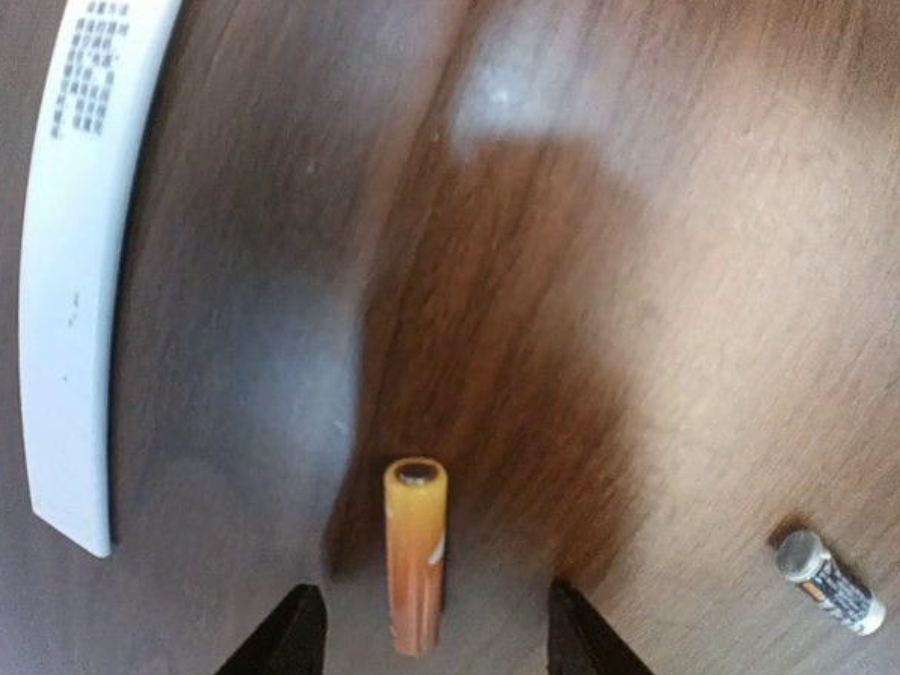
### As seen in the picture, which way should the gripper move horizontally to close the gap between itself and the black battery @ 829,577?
right

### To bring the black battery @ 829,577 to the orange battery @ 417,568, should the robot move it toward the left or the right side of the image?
left

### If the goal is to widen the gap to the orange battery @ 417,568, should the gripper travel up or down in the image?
down

